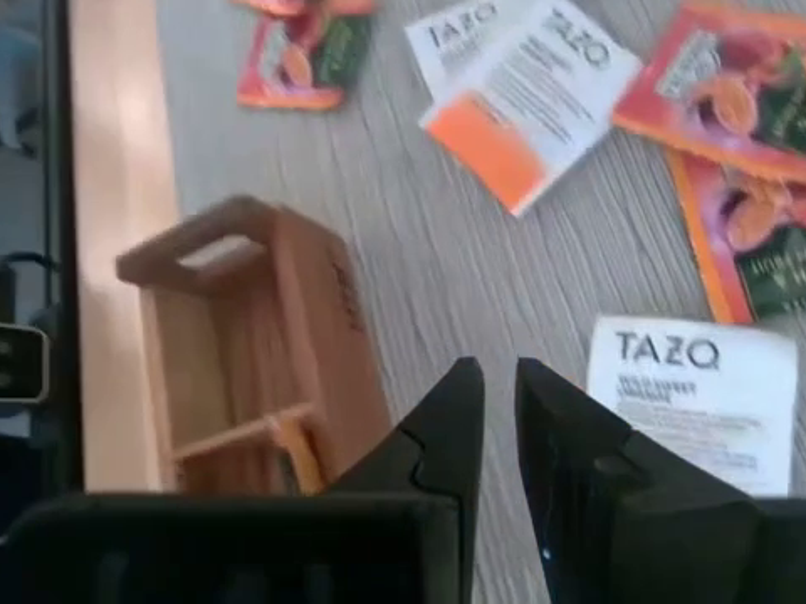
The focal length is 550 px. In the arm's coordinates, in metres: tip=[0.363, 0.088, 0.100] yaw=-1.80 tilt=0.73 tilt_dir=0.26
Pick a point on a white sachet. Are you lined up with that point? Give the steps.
White sachet: at (696, 403)
Where the gripper would land if lowered straight down: (588, 421)
Offset right in the image ≈ 0.038 m
Offset up in the image ≈ 0.006 m
Image right, in the arm's axes = (cos(yaw), sin(yaw)) = (cos(-1.80), sin(-1.80)) = (-0.227, -0.974)
Image up, in the arm's axes = (-sin(yaw), cos(yaw)) = (0.974, -0.227)
Move = offset right · image right + offset up · image up = 0.038 · (-0.227, -0.974) + 0.006 · (0.974, -0.227) = (-0.003, -0.038) m
Target = tip + move = (0.363, 0.088) + (-0.003, -0.038) = (0.360, 0.050) m
Distance to move = √((-0.003)² + (-0.038)²) = 0.038 m
Lined up (within 0.02 m)? 0.038 ≥ 0.02, so no
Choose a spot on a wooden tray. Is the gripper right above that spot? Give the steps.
Wooden tray: at (251, 336)
Where the gripper would land if lowered straight down: (588, 421)
Offset right in the image ≈ -0.153 m
Offset up in the image ≈ 0.043 m
Image right, in the arm's axes = (cos(yaw), sin(yaw)) = (cos(-1.80), sin(-1.80)) = (-0.227, -0.974)
Image up, in the arm's axes = (-sin(yaw), cos(yaw)) = (0.974, -0.227)
Move = offset right · image right + offset up · image up = -0.153 · (-0.227, -0.974) + 0.043 · (0.974, -0.227) = (0.077, 0.139) m
Target = tip + move = (0.363, 0.088) + (0.077, 0.139) = (0.440, 0.227) m
Distance to move = √(0.077² + 0.139²) = 0.159 m
Lined up (within 0.02 m)? 0.159 ≥ 0.02, so no
